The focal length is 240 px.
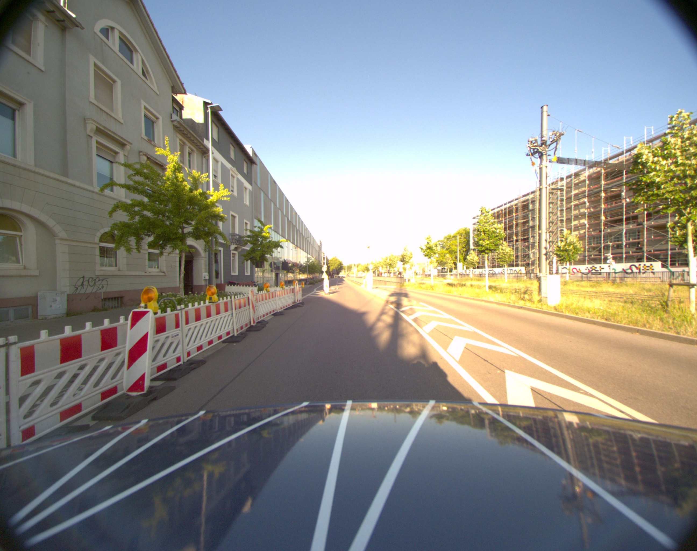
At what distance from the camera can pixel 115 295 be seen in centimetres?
1118

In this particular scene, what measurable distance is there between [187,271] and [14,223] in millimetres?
10444

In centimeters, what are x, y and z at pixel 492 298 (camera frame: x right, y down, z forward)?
(758, 108, 1303)

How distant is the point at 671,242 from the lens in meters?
18.2

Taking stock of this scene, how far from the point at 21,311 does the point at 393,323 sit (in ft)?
40.3

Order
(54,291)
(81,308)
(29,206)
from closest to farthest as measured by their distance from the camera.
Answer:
(29,206)
(54,291)
(81,308)

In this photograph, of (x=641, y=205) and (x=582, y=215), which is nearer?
(x=641, y=205)

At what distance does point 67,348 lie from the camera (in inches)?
104

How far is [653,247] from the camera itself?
35.7 m

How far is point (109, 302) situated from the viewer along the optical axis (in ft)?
36.6

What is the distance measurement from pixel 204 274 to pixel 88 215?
28.3ft

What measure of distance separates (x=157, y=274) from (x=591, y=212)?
205ft

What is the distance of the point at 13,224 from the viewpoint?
26.3 ft

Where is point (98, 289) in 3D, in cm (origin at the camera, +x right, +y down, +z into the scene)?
(-1071, 49, 1043)

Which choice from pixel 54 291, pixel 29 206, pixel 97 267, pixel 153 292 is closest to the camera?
pixel 29 206

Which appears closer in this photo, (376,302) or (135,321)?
(135,321)

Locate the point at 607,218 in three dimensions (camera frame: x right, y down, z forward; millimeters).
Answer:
(48245, -11279, 45876)

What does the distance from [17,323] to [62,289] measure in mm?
1571

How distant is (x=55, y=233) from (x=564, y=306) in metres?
19.6

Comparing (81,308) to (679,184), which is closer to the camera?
(679,184)

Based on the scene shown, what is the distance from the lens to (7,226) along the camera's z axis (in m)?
8.16

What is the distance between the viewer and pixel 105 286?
35.2ft

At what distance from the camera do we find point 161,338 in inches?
146
